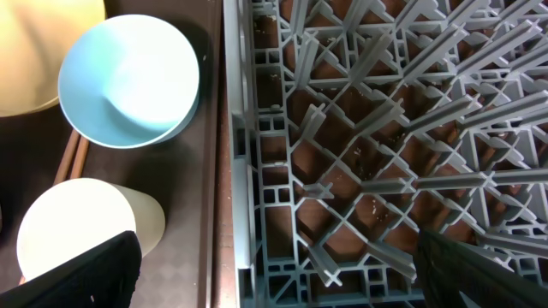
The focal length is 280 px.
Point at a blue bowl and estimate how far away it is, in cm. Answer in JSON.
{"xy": [130, 73], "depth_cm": 27.2}
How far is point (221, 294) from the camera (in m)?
0.251
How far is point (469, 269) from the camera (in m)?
0.071
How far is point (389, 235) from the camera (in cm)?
26.0
